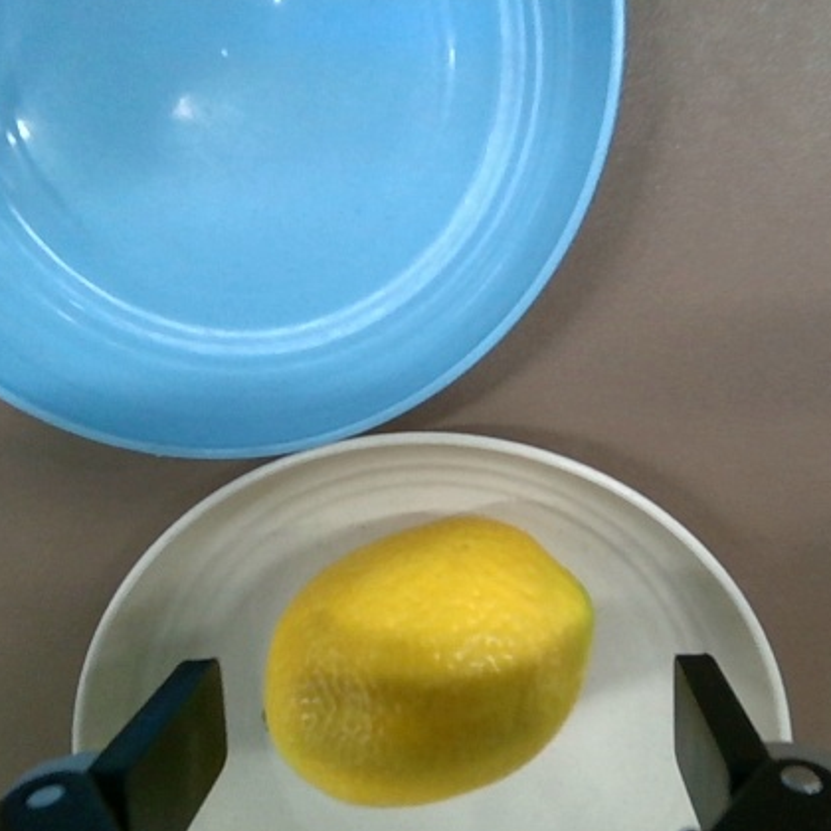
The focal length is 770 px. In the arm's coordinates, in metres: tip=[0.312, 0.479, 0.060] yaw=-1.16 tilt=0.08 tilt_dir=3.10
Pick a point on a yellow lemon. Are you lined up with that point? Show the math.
Yellow lemon: pixel (426, 661)
Spot straight below the gripper: (452, 660)
Offset right in the picture: about -0.005 m
Offset up in the picture: about 0.000 m
Picture right, in the arm's axes = (cos(yaw), sin(yaw)) = (cos(-1.16), sin(-1.16)) = (0.399, -0.917)
Picture up, in the arm's axes = (-sin(yaw), cos(yaw)) = (0.917, 0.399)
Move = offset right * picture right + offset up * picture up = -0.005 * (0.399, -0.917) + 0.000 * (0.917, 0.399) = (-0.002, 0.005) m
Goal = tip + move = (0.312, 0.479) + (-0.002, 0.005) = (0.310, 0.484) m
Length of the move = sqrt((-0.002)^2 + 0.005^2) = 0.005 m
Lined up (within 0.02 m)? 0.005 < 0.02, so yes
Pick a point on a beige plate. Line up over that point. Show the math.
Beige plate: pixel (657, 545)
Spot straight below the gripper: (452, 660)
Offset right in the picture: about 0.051 m
Offset up in the picture: about 0.010 m
Picture right, in the arm's axes = (cos(yaw), sin(yaw)) = (cos(-1.16), sin(-1.16)) = (0.399, -0.917)
Picture up, in the arm's axes = (-sin(yaw), cos(yaw)) = (0.917, 0.399)
Move = offset right * picture right + offset up * picture up = 0.051 * (0.399, -0.917) + 0.010 * (0.917, 0.399) = (0.030, -0.043) m
Goal = tip + move = (0.312, 0.479) + (0.030, -0.043) = (0.342, 0.436) m
Length of the move = sqrt(0.030^2 + (-0.043)^2) = 0.052 m
Lined up before moving (within 0.02 m)? 0.052 >= 0.02, so no
